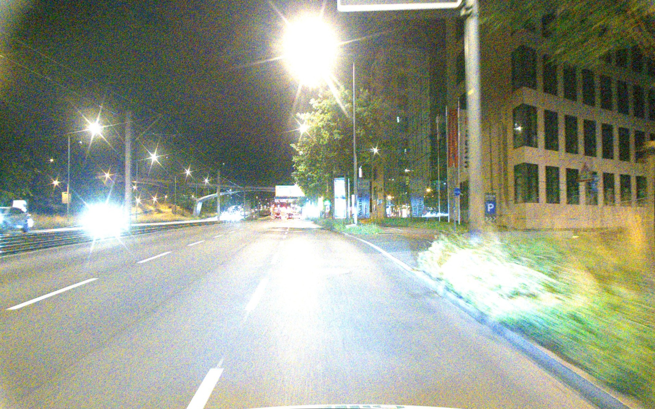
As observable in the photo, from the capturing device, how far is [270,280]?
35.2 feet

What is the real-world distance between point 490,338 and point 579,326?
1274 mm

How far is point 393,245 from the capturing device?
18.9 m

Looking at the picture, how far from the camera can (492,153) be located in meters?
38.9

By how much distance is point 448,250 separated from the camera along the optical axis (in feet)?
36.6

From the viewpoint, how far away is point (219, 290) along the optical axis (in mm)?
9526

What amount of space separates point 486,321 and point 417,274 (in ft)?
15.5

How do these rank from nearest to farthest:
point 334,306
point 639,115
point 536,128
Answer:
1. point 334,306
2. point 536,128
3. point 639,115

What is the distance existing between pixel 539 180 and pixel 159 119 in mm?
24249

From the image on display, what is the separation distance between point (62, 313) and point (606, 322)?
657 centimetres

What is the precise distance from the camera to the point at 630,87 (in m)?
42.8

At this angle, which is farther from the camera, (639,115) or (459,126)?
(639,115)

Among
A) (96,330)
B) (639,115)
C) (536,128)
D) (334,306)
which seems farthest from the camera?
(639,115)

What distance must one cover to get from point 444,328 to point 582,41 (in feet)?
12.1

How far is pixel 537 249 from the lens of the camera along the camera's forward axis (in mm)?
9548

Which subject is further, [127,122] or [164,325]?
[127,122]

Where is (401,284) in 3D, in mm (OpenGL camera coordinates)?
(1295, -1499, -10444)

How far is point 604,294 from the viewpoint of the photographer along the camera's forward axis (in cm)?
551

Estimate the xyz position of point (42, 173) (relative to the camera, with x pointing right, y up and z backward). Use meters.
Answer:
(-38.80, 3.46, -73.69)

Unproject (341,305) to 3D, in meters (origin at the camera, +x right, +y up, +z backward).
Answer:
(0.13, -1.51, -8.33)

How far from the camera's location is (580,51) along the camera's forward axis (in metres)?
6.76

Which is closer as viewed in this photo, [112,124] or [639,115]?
[112,124]

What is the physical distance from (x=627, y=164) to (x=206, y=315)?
139 ft
